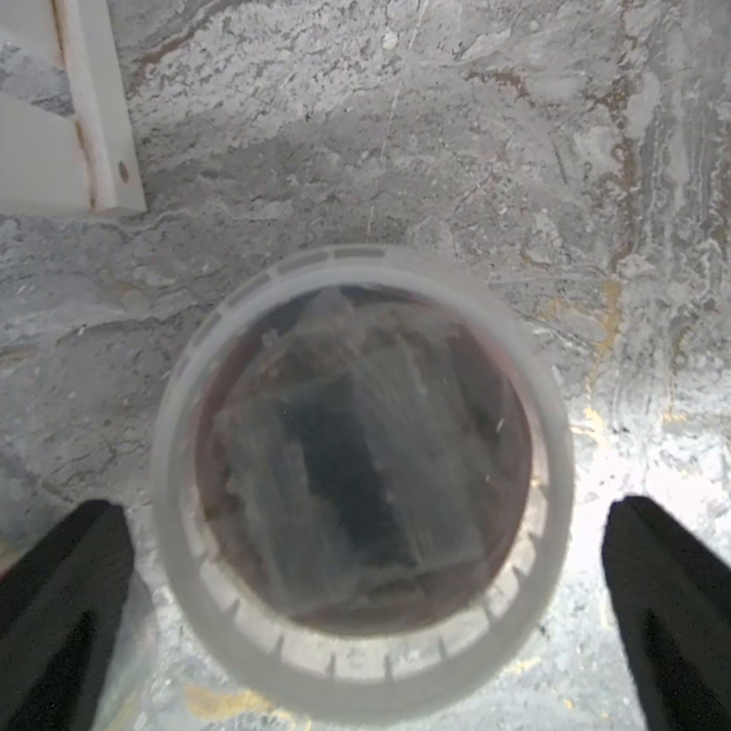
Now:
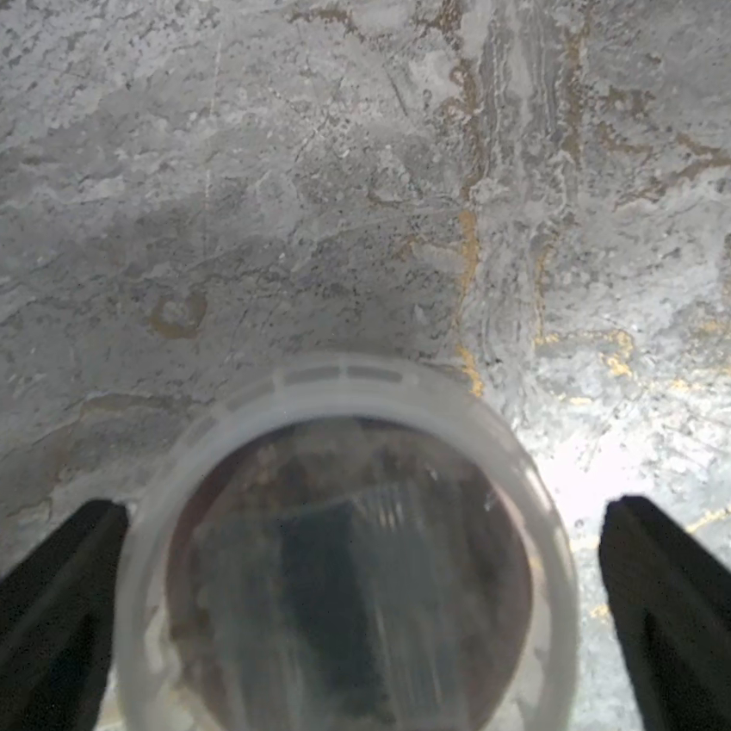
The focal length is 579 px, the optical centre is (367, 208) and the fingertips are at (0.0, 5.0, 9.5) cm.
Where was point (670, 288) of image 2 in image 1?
out of view
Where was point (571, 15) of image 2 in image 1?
out of view
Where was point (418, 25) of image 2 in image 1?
[586, 99]
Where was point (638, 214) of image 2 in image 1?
out of view
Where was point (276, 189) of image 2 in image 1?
[434, 235]
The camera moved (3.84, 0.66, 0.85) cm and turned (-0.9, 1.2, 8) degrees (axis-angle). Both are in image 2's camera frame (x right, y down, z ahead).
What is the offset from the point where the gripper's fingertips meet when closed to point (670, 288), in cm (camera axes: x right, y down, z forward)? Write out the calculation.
Match in image 1: out of view, so can't triangulate
Estimated depth ~ 14.7 cm
Right of the camera = (x - centre x) * depth / focal length = (670 - 367) * 14.7 / 579 = 7.7 cm
Down from the camera = (y - centre y) * depth / focal length = (288 - 208) * 14.7 / 579 = 2.0 cm
From the fingertips = (right, down, depth) - fingertips = (7.7, 2.0, 14.7) - (0.0, 5.0, 9.5) = (7.7, -3.0, 5.2) cm
Between the fingers? no
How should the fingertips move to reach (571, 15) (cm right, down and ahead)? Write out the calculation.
Match in image 1: out of view, so can't triangulate
Estimated depth ~ 14.8 cm
Right of the camera ~ 5.2 cm
Down from the camera ~ -4.6 cm
From the fingertips = (right, down, depth) - fingertips = (5.2, -4.6, 14.8) - (0.0, 5.0, 9.5) = (5.2, -9.6, 5.3) cm
Between the fingers? no
